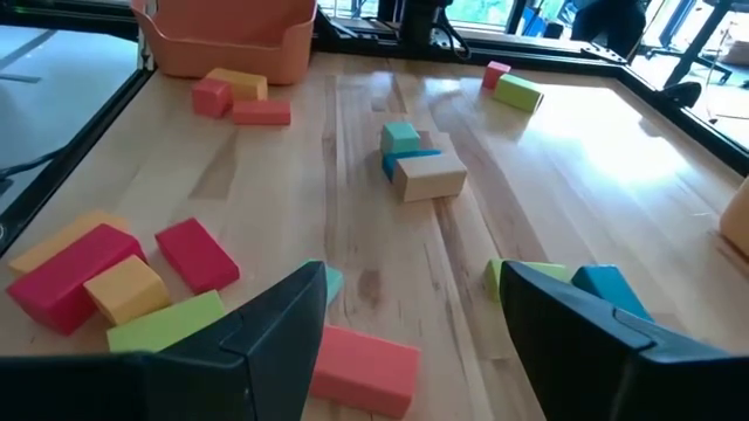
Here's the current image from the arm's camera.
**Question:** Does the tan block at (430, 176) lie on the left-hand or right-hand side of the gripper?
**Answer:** right

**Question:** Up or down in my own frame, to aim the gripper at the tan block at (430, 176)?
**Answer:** down

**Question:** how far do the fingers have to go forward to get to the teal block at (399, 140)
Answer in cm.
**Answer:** ~27.7 cm

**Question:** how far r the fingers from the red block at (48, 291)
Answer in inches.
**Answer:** ~8.7 in

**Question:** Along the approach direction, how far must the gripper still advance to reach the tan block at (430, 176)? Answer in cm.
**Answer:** ~23.1 cm

